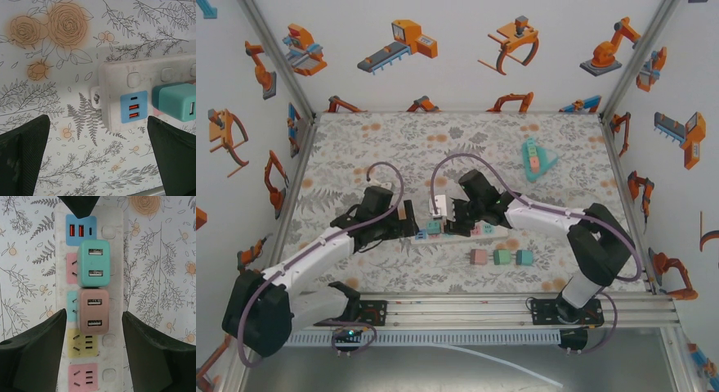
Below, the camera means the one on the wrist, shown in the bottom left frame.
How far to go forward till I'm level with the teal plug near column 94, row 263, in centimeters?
2.5 cm
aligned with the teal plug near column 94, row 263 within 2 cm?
nope
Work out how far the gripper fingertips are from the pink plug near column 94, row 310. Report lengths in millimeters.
13 mm
